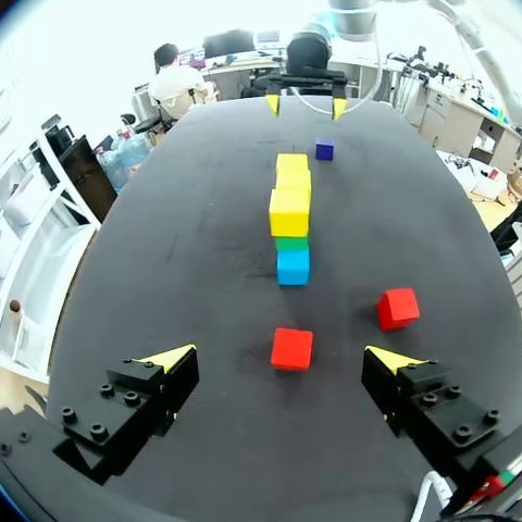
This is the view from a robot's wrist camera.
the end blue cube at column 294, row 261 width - 30 mm
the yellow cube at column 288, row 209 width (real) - 30 mm
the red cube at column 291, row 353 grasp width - 30 mm
